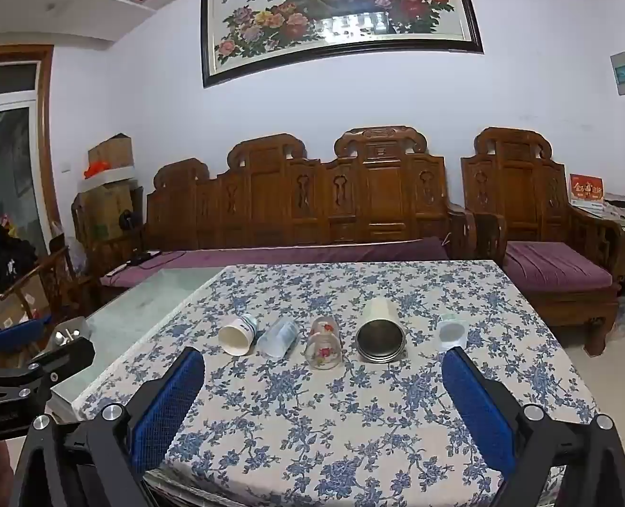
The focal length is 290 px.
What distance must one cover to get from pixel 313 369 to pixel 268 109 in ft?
5.398

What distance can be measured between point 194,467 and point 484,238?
1.204 m

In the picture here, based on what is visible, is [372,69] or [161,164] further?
[161,164]

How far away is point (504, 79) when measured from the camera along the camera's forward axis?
122.8 cm

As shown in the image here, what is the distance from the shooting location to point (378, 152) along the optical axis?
5.102 feet

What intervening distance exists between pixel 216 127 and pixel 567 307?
2225mm

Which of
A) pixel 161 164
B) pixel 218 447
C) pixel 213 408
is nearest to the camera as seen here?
pixel 218 447

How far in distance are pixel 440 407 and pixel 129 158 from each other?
2.610 m

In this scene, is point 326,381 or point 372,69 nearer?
point 326,381

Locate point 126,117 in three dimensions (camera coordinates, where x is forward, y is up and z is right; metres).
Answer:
(1.965, 1.199, -1.614)

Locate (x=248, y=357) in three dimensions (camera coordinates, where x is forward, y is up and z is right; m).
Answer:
(0.562, -0.211, -0.131)

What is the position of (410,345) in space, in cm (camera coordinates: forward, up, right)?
(53.5, -18.0, 19.3)

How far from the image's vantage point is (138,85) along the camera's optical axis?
184.5cm

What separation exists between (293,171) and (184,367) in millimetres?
1699

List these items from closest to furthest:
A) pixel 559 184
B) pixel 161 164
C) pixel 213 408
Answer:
pixel 213 408 → pixel 559 184 → pixel 161 164

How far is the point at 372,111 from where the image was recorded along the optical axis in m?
1.526

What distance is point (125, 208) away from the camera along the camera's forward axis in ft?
6.349

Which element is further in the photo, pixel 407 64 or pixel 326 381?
pixel 407 64

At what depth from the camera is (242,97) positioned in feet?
5.558

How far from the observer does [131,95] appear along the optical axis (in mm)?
1886

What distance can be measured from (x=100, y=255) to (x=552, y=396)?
7.603 feet

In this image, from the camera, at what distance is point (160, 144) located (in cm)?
195.6

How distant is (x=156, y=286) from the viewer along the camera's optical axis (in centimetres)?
102.3
